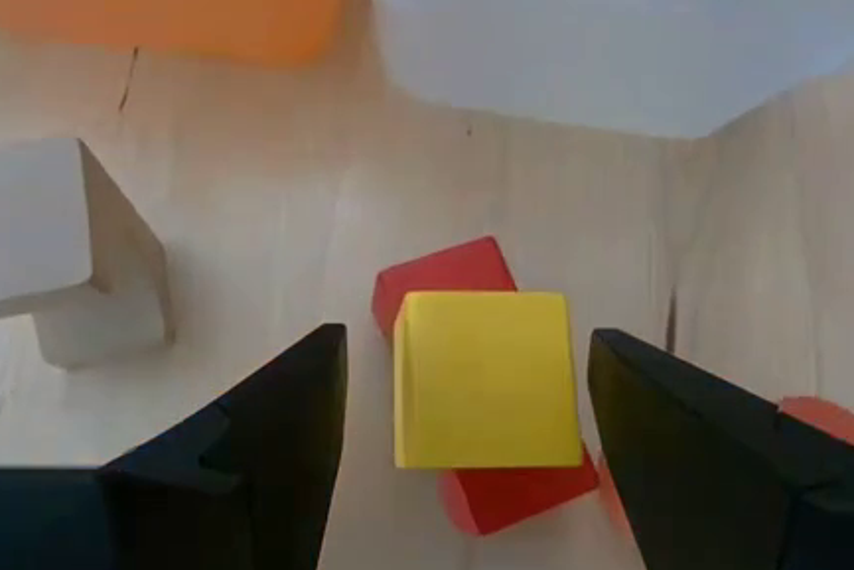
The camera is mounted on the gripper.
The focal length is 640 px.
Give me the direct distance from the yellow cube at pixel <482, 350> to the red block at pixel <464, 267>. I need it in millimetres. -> 42 millimeters.
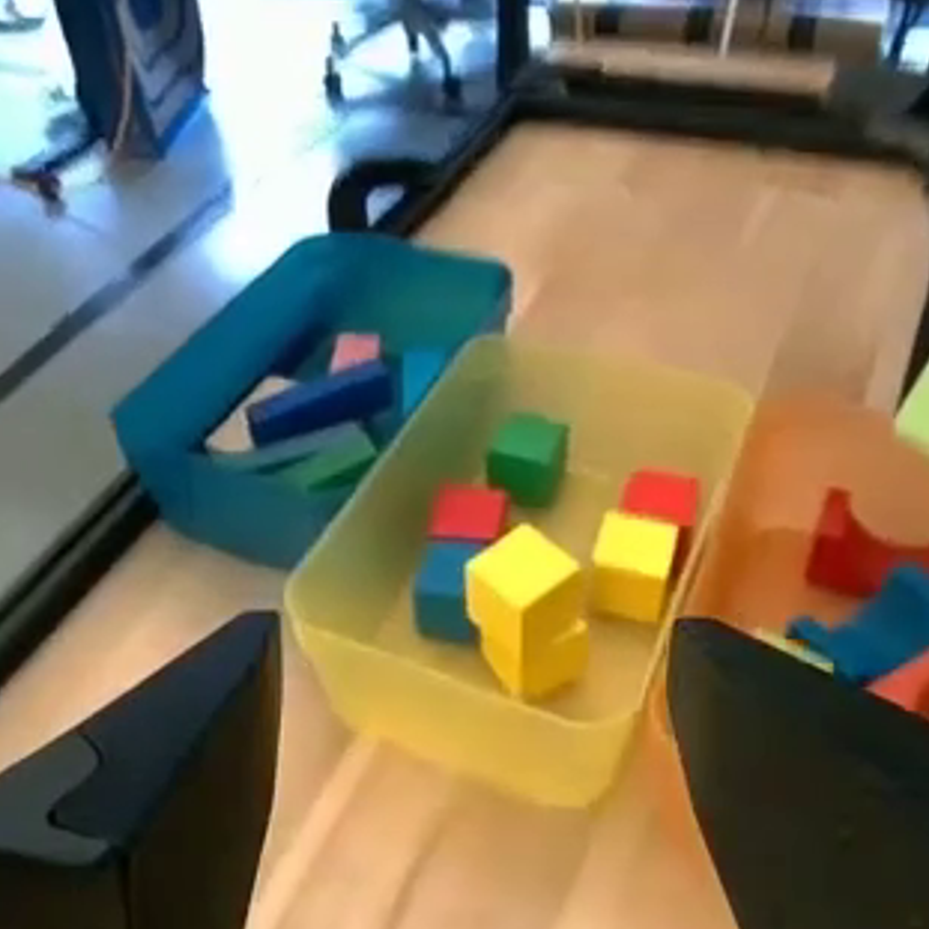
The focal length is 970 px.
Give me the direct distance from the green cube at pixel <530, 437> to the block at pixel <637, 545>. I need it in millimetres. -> 79 millimeters.
